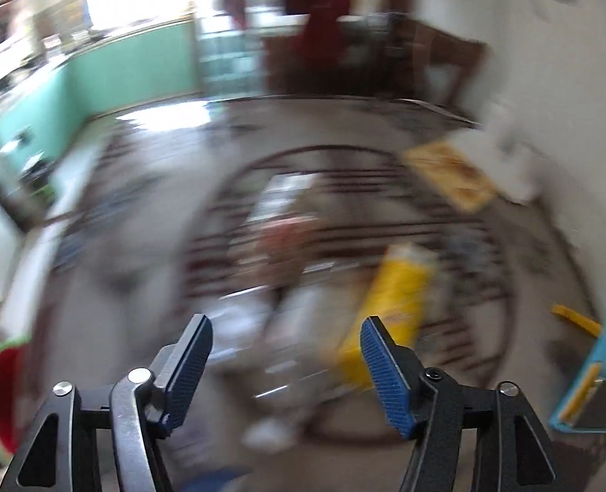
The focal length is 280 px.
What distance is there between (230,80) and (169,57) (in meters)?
1.517

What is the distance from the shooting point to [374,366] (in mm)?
101

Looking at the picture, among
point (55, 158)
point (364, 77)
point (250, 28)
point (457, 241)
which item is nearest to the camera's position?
point (457, 241)

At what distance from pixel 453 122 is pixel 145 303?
719mm

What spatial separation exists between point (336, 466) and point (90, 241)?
0.409 m

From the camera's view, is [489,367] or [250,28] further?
[250,28]

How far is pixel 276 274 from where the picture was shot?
0.279 metres

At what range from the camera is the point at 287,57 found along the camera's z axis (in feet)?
2.911

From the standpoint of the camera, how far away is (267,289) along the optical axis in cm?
29.0

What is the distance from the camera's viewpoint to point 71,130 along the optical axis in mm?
1737

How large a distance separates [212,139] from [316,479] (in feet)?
1.677

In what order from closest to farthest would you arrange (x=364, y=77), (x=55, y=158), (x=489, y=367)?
(x=489, y=367), (x=364, y=77), (x=55, y=158)

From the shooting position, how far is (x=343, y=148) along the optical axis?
0.456m

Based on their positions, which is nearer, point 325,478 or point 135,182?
point 325,478

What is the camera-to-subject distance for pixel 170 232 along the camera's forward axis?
0.333 m

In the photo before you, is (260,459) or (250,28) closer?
(260,459)

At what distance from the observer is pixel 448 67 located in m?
0.592

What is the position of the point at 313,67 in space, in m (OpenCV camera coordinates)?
(0.051, -0.676, 0.914)

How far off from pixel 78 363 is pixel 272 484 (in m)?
0.242

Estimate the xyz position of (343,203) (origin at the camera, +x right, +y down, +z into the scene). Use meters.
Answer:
(0.055, -0.057, 0.378)

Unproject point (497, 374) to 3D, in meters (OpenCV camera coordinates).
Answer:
(0.230, 0.149, 0.245)

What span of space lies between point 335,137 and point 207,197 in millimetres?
251

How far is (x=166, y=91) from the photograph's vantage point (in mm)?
2078
